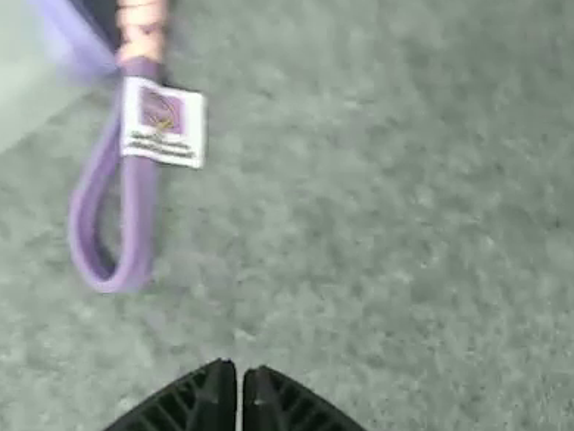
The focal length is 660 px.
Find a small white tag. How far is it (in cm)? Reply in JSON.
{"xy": [164, 119], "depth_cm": 24.8}
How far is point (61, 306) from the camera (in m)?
0.26
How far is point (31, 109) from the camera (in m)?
0.25
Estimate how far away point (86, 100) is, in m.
0.25
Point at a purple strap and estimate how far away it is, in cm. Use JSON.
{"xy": [124, 275], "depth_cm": 24.7}
